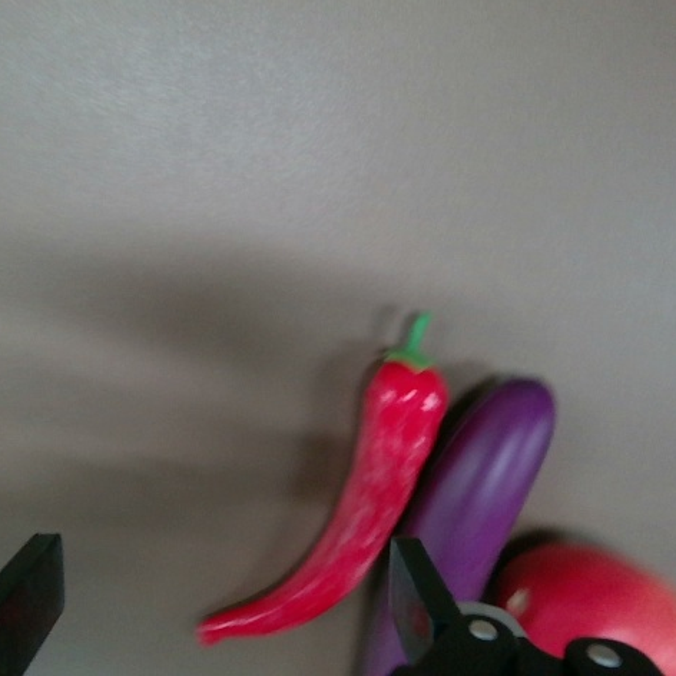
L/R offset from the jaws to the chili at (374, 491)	5.5 cm right
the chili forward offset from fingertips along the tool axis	6.2 cm
